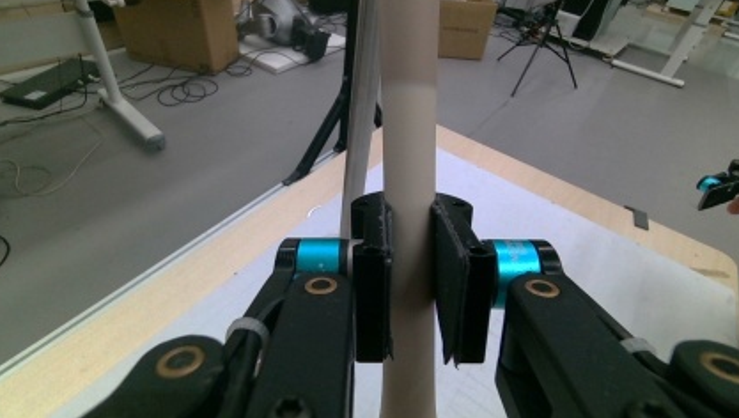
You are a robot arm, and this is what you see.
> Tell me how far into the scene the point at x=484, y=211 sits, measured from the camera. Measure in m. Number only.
0.56
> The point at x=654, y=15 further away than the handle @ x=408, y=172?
Yes
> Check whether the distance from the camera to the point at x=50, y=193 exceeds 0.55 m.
Yes
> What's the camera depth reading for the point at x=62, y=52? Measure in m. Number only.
1.45
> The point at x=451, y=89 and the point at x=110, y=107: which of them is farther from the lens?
point at x=451, y=89
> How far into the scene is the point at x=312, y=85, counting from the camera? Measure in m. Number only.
2.12
